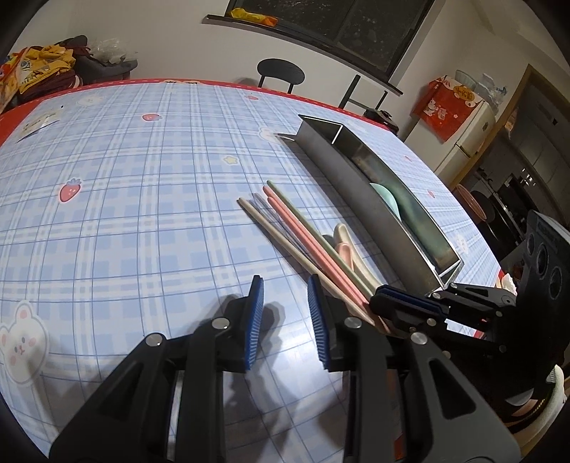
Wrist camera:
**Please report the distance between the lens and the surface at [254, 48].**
34.3 in

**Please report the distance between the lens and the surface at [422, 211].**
9.6 in

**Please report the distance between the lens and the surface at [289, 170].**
9.8 in

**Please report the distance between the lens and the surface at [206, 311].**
4.8 in

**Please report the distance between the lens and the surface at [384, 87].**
52.6 in

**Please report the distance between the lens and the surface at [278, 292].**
5.8 in

